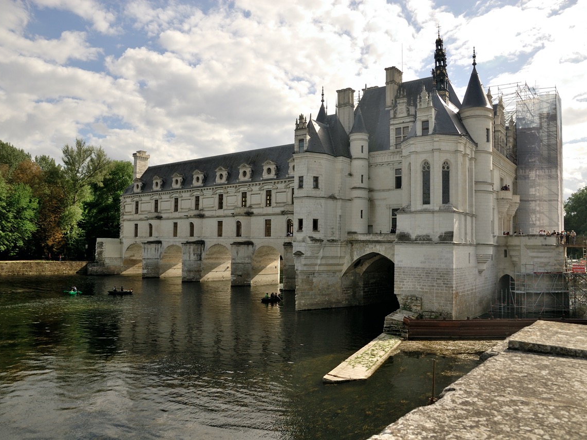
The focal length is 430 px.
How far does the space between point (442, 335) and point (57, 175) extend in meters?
59.1

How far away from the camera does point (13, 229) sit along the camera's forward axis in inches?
2141

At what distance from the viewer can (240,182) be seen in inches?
1870

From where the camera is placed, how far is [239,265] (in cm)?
4501

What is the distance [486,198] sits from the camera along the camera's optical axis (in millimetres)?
27836

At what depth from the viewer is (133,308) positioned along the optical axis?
106 ft

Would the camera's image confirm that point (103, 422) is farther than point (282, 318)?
No

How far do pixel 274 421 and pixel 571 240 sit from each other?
25.3m

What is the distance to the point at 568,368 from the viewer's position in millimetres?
7759

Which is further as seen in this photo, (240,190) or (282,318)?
(240,190)

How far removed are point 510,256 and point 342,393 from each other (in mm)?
21437

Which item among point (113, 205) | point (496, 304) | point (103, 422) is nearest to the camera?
point (103, 422)

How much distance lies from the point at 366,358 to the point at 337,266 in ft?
44.8

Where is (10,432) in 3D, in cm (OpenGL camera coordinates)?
(-793, -596, -1198)

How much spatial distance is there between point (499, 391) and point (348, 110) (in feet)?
101

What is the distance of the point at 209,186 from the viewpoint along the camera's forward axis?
167 ft

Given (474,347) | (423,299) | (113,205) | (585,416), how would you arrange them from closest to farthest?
1. (585,416)
2. (474,347)
3. (423,299)
4. (113,205)

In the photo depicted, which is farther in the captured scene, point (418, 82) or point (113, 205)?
point (113, 205)

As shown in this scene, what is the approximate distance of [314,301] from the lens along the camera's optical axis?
102 feet

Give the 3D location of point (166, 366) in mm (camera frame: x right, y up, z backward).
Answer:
(-5361, -6210, -18022)

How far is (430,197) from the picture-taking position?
25.6m

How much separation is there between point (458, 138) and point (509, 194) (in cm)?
910

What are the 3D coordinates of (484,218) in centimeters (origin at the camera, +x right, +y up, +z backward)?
(1245, 10, -2768)
